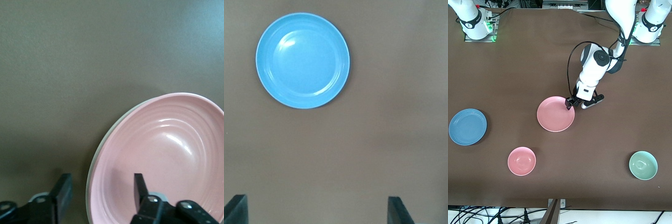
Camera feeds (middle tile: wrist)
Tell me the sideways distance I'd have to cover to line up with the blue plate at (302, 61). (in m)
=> 0.058 to the left
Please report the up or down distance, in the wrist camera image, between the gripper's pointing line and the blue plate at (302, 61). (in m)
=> 0.135 up
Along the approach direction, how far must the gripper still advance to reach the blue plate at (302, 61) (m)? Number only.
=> 0.372
